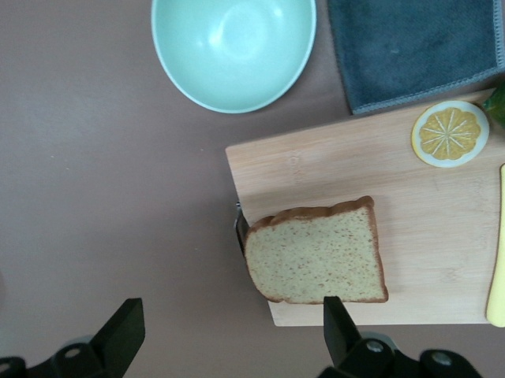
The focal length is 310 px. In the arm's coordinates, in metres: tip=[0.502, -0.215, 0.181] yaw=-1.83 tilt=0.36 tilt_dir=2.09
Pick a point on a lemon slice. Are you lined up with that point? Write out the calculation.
Lemon slice: pixel (451, 131)
Going straight down, the gripper lands at: (284, 190)
Error right in the image ≈ 0.144 m
Error up in the image ≈ 0.067 m
Image right, in the arm's axes = (cos(yaw), sin(yaw)) = (cos(-1.83), sin(-1.83)) = (-0.256, -0.967)
Image up, in the arm's axes = (-sin(yaw), cos(yaw)) = (0.967, -0.256)
Move = error right × image right + error up × image up = 0.144 × (-0.256, -0.967) + 0.067 × (0.967, -0.256) = (0.028, -0.156) m
Goal = tip + move = (0.502, -0.215) + (0.028, -0.156) = (0.530, -0.371) m
Distance to move = √(0.028² + (-0.156)²) = 0.158 m
Lined up (within 0.02 m)? 0.158 ≥ 0.02, so no
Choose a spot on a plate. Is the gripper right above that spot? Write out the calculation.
Plate: pixel (233, 54)
Going straight down, the gripper lands at: (284, 190)
Error right in the image ≈ -0.050 m
Error up in the image ≈ 0.131 m
Image right, in the arm's axes = (cos(yaw), sin(yaw)) = (cos(-1.83), sin(-1.83)) = (-0.256, -0.967)
Image up, in the arm's axes = (-sin(yaw), cos(yaw)) = (0.967, -0.256)
Move = error right × image right + error up × image up = -0.050 × (-0.256, -0.967) + 0.131 × (0.967, -0.256) = (0.139, 0.015) m
Goal = tip + move = (0.502, -0.215) + (0.139, 0.015) = (0.641, -0.200) m
Distance to move = √(0.139² + 0.015²) = 0.140 m
Lined up (within 0.02 m)? 0.140 ≥ 0.02, so no
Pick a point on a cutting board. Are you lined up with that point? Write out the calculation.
Cutting board: pixel (437, 214)
Going straight down, the gripper lands at: (284, 190)
Error right in the image ≈ 0.148 m
Error up in the image ≈ -0.012 m
Image right, in the arm's axes = (cos(yaw), sin(yaw)) = (cos(-1.83), sin(-1.83)) = (-0.256, -0.967)
Image up, in the arm's axes = (-sin(yaw), cos(yaw)) = (0.967, -0.256)
Move = error right × image right + error up × image up = 0.148 × (-0.256, -0.967) + (-0.012) × (0.967, -0.256) = (-0.049, -0.140) m
Goal = tip + move = (0.502, -0.215) + (-0.049, -0.140) = (0.453, -0.355) m
Distance to move = √((-0.049)² + (-0.140)²) = 0.148 m
Lined up (within 0.02 m)? 0.148 ≥ 0.02, so no
